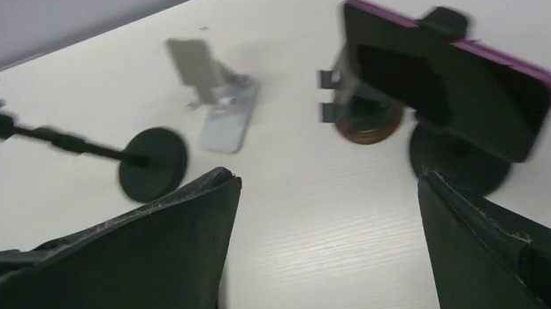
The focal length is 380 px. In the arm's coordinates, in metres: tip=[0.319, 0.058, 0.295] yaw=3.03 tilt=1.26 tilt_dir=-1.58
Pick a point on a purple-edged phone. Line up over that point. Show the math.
Purple-edged phone: pixel (475, 90)
Going straight down, the gripper lands at: (413, 237)
Gap right in the picture ≈ 0.064 m
Gap up in the picture ≈ 0.063 m
Picture right, in the arm's axes = (cos(yaw), sin(yaw)) = (cos(3.03), sin(3.03)) = (-0.994, 0.111)
Picture up, in the arm's axes = (-sin(yaw), cos(yaw)) = (-0.111, -0.994)
Move = gap right × picture right + gap up × picture up = 0.064 × (-0.994, 0.111) + 0.063 × (-0.111, -0.994) = (-0.071, -0.056) m
Target = tip + move = (0.319, 0.058) + (-0.071, -0.056) = (0.248, 0.002) m
Length of the move = √((-0.071)² + (-0.056)²) = 0.090 m
Lined up to begin with (within 0.02 m)? 0.090 ≥ 0.02, so no
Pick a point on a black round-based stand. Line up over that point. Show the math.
Black round-based stand: pixel (441, 152)
Going straight down, the gripper lands at: (413, 237)
Gap right in the picture ≈ 0.038 m
Gap up in the picture ≈ 0.089 m
Picture right, in the arm's axes = (cos(yaw), sin(yaw)) = (cos(3.03), sin(3.03)) = (-0.994, 0.111)
Picture up, in the arm's axes = (-sin(yaw), cos(yaw)) = (-0.111, -0.994)
Move = gap right × picture right + gap up × picture up = 0.038 × (-0.994, 0.111) + 0.089 × (-0.111, -0.994) = (-0.048, -0.084) m
Target = tip + move = (0.319, 0.058) + (-0.048, -0.084) = (0.271, -0.026) m
Length of the move = √((-0.048)² + (-0.084)²) = 0.097 m
Lined up to begin with (within 0.02 m)? 0.097 ≥ 0.02, so no
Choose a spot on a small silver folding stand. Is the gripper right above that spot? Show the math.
Small silver folding stand: pixel (191, 58)
Going straight down, the gripper lands at: (413, 237)
Gap right in the picture ≈ -0.234 m
Gap up in the picture ≈ 0.202 m
Picture right, in the arm's axes = (cos(yaw), sin(yaw)) = (cos(3.03), sin(3.03)) = (-0.994, 0.111)
Picture up, in the arm's axes = (-sin(yaw), cos(yaw)) = (-0.111, -0.994)
Move = gap right × picture right + gap up × picture up = -0.234 × (-0.994, 0.111) + 0.202 × (-0.111, -0.994) = (0.210, -0.227) m
Target = tip + move = (0.319, 0.058) + (0.210, -0.227) = (0.529, -0.169) m
Length of the move = √(0.210² + (-0.227)²) = 0.309 m
Lined up (within 0.02 m)? 0.309 ≥ 0.02, so no
